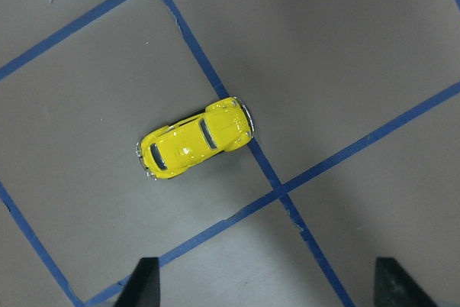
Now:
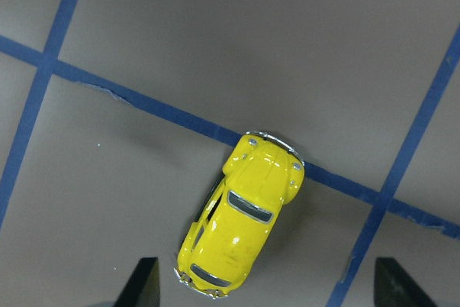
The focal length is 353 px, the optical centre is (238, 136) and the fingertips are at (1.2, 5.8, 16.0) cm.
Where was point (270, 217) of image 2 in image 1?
[215, 148]
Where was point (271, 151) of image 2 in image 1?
[240, 116]
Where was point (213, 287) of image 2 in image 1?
[153, 167]
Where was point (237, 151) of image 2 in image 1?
[222, 102]
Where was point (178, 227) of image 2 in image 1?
[155, 123]
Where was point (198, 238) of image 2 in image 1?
[164, 133]
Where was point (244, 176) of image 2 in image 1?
[216, 117]
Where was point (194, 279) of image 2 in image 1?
[145, 155]
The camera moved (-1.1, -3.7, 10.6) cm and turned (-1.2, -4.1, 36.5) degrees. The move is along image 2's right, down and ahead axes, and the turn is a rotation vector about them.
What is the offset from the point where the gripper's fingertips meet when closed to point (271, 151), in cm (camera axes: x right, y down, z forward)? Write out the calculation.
In image 1: (240, 116)
Lens distortion: small
Corrected for the turn = (240, 116) rotated by (1.2, 4.1, -36.5) degrees = (249, 104)
Disparity in y = 104 - 151 = -47 px
Pixels from centre = 104 - 136 = -32 px
Depth = (focal length · move down - pixels from centre · move ahead) / disparity = (353 · (-3.7) - (-32) · 10.6) / (-47) = (-1306.1 - (-339.2)) / (-47) = -966.9 / (-47) = 20.6 cm
Right of the camera = (x - centre x) · depth / focal length = (271 - 238) · 20.6 / 353 = 1.9 cm
Down from the camera = (y - centre y) · depth / focal length = (151 - 136) · 20.6 / 353 = 0.9 cm
From the fingertips = (right, down, depth) - fingertips = (1.9, 0.9, 20.6) - (1.2, 5.8, 16.0) = (0.7, -4.9, 4.6) cm
Would the fingertips close on that exact spot? no
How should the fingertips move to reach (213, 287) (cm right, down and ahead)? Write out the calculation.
In image 1: (153, 167)
Lens distortion: small
Corrected for the turn = (153, 167) rotated by (1.2, 4.1, -36.5) degrees = (210, 196)
Disparity in y = 196 - 287 = -91 px
Pixels from centre = 196 - 136 = 60 px
Depth = (focal length · move down - pixels from centre · move ahead) / disparity = (353 · (-3.7) - 60 · 10.6) / (-91) = (-1306.1 - 636) / (-91) = -1942.1 / (-91) = 21.3 cm
Right of the camera = (x - centre x) · depth / focal length = (213 - 238) · 21.3 / 353 = -1.5 cm
Down from the camera = (y - centre y) · depth / focal length = (287 - 136) · 21.3 / 353 = 9.1 cm
From the fingertips = (right, down, depth) - fingertips = (-1.5, 9.1, 21.3) - (1.2, 5.8, 16.0) = (-2.7, 3.3, 5.3) cm
Would the fingertips close on that exact spot? no
